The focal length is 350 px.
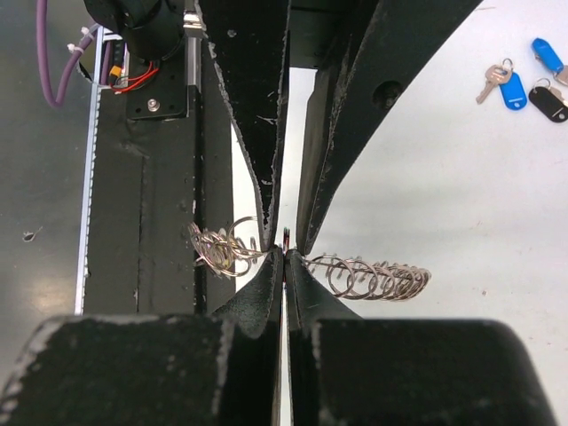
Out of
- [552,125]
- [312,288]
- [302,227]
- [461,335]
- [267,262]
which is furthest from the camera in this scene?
[552,125]

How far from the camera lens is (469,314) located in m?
0.335

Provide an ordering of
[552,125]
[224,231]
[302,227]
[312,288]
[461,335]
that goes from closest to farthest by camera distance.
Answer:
[461,335], [312,288], [302,227], [224,231], [552,125]

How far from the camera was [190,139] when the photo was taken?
39.2cm

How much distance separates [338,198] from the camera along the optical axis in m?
0.371

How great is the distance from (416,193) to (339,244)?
3.88 inches

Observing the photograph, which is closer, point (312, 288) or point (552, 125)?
point (312, 288)

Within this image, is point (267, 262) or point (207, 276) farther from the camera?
point (207, 276)

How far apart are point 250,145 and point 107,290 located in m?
0.320

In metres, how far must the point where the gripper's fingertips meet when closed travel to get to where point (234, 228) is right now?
0.224

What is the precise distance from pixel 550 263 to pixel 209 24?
393 millimetres

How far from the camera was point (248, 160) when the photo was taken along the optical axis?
4.53 inches

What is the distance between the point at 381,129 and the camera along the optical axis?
1.265 ft

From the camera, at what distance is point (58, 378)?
0.031 metres

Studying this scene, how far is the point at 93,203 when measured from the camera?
38.1 centimetres

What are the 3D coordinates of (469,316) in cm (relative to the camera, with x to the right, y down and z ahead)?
(17.7, 9.8, 33.5)

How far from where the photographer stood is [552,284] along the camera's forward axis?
33.7cm

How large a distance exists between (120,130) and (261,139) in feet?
1.161

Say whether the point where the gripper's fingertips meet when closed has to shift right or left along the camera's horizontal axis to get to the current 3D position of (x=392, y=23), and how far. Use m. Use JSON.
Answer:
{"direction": "right", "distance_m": 0.026}

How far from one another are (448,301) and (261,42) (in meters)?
0.329

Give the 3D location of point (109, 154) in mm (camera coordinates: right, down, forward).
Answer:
(-204, -69, 393)

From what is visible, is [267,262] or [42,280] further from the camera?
[42,280]

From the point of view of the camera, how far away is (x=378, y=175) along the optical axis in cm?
37.4

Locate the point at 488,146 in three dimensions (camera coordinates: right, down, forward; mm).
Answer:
(218, -74, 373)

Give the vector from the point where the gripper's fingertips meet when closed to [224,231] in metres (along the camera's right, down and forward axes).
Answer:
(-0.063, -0.001, 0.200)

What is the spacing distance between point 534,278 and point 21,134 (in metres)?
0.587

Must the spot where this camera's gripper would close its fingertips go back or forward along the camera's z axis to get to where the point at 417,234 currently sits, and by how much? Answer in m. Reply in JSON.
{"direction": "forward", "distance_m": 0.207}
